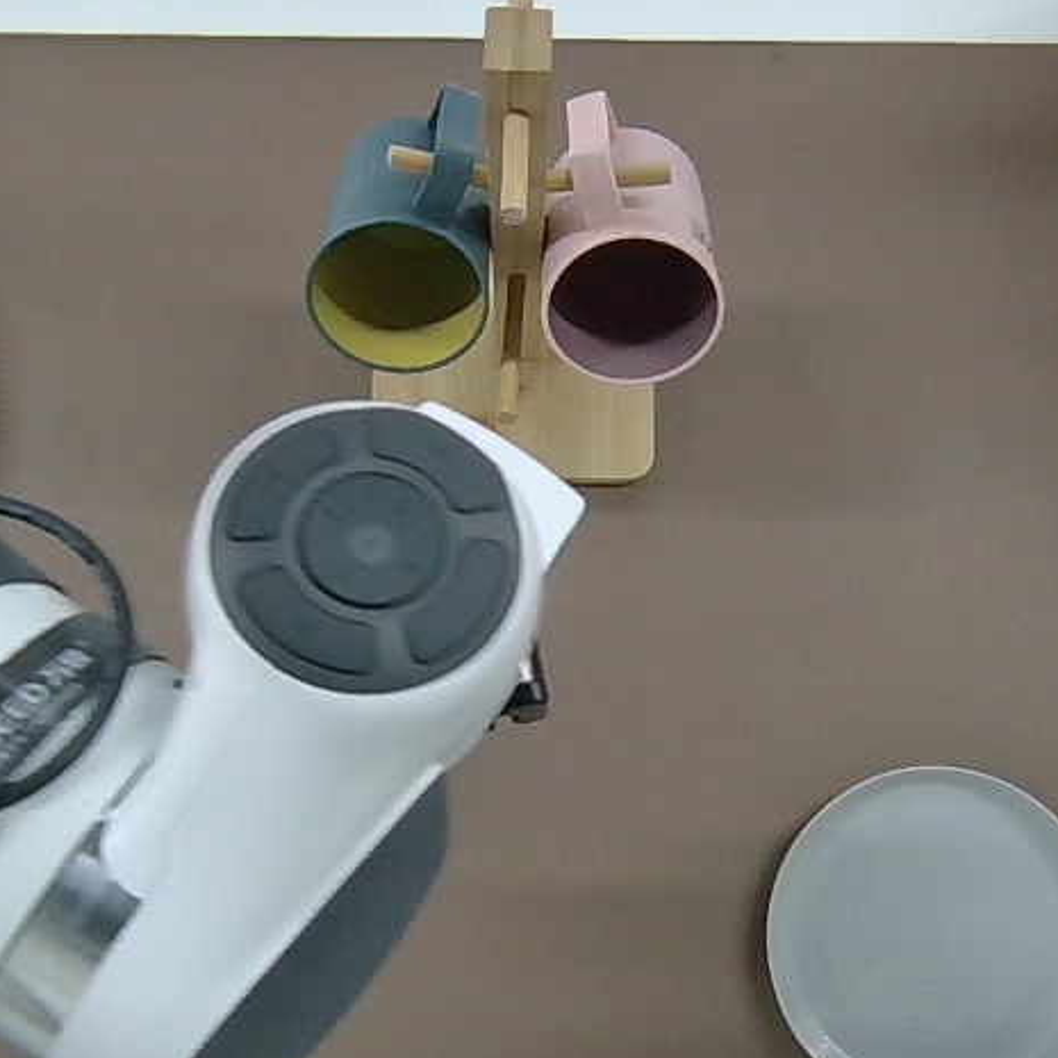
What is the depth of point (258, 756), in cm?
33.7
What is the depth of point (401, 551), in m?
0.34
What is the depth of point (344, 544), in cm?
33.7
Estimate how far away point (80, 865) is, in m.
0.35
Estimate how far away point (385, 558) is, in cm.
33.8
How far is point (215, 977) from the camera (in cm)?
34.7
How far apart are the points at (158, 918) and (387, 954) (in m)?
0.06
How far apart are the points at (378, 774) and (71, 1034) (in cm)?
9.1
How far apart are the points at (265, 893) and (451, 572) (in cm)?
8.2
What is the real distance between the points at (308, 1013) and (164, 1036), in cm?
3.2
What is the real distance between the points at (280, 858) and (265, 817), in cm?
1.1
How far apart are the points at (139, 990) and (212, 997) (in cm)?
1.6
